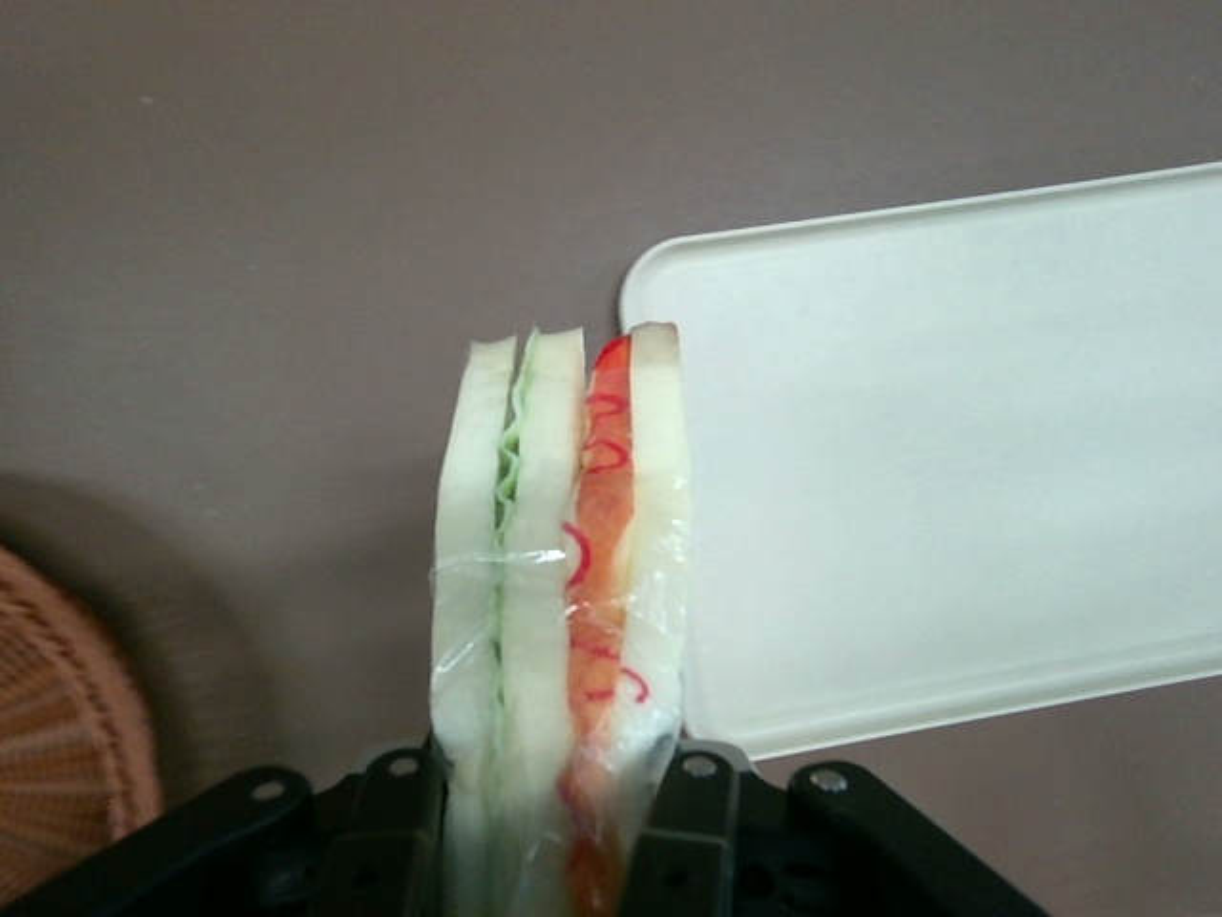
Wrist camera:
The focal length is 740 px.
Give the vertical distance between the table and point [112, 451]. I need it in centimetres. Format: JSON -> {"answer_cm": 0.0}
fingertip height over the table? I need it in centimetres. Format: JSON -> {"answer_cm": 21.3}
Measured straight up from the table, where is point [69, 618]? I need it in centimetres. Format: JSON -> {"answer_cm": 5.7}
